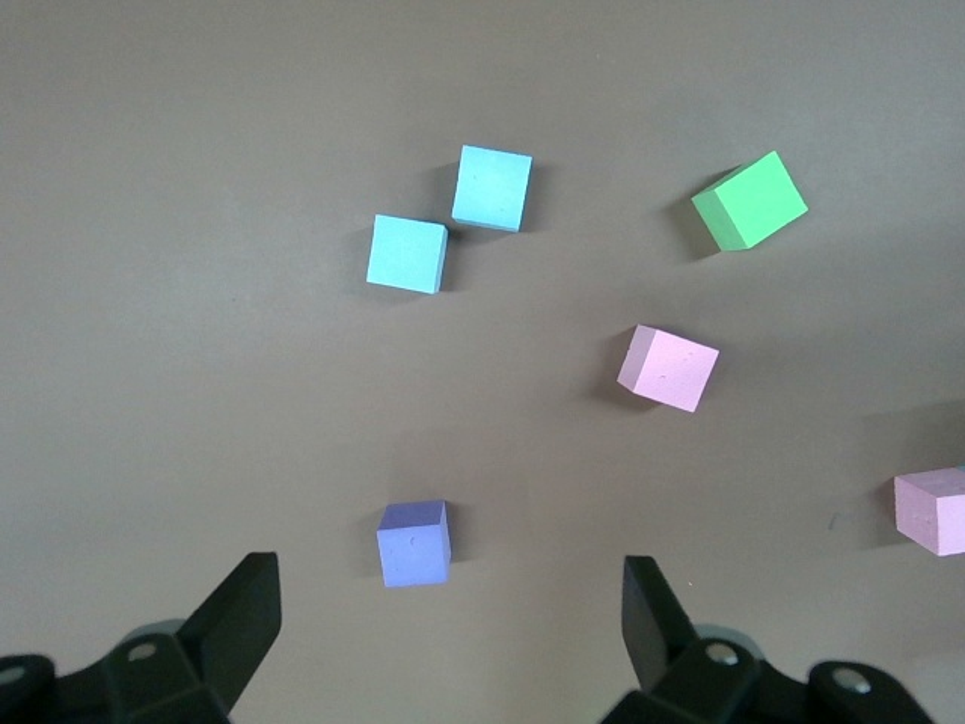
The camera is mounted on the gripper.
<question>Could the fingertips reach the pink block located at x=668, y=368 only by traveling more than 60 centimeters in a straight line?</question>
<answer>no</answer>
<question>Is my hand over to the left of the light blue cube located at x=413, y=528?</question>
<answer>no</answer>
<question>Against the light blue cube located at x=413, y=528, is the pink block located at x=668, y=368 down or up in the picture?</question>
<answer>up</answer>
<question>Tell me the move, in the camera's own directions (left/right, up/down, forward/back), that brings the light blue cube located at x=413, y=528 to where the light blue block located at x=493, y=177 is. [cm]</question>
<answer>7.4 right / 31.3 up / 5.1 back</answer>
